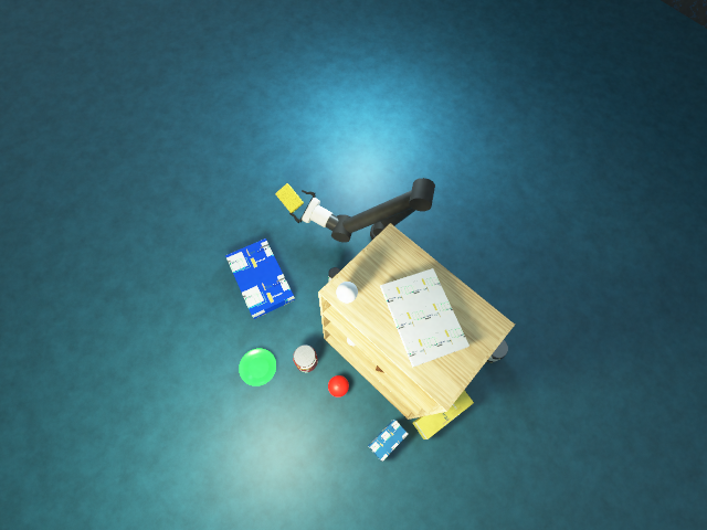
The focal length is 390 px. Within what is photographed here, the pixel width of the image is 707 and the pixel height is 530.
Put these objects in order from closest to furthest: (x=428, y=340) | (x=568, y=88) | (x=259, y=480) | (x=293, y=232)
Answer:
1. (x=428, y=340)
2. (x=259, y=480)
3. (x=293, y=232)
4. (x=568, y=88)

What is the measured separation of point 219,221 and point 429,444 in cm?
128.0

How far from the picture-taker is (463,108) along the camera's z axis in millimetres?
2106

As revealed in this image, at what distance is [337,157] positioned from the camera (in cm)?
194.2

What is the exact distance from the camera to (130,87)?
206.7cm

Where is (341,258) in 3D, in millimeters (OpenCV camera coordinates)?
(-51, -27, 1723)

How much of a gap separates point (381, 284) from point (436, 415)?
25.12 inches

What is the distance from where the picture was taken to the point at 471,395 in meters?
1.514

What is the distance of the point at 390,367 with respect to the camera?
46.13 inches

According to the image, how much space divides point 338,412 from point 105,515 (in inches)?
33.18

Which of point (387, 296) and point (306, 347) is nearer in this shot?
point (387, 296)

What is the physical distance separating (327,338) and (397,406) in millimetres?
374

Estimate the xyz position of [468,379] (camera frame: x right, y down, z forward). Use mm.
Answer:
(291, 288, 985)

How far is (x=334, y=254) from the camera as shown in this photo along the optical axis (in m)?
1.730

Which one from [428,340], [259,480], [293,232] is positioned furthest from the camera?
[293,232]

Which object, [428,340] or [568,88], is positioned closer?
[428,340]

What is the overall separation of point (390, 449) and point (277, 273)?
800mm

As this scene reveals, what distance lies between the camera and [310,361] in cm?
142.5

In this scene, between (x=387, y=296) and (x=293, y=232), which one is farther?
(x=293, y=232)

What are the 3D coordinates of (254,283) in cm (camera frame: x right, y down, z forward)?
(-40.7, 7.5, 160.5)

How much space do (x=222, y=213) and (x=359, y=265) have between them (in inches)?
37.66

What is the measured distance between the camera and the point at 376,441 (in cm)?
136.7

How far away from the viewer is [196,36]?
2.240 m
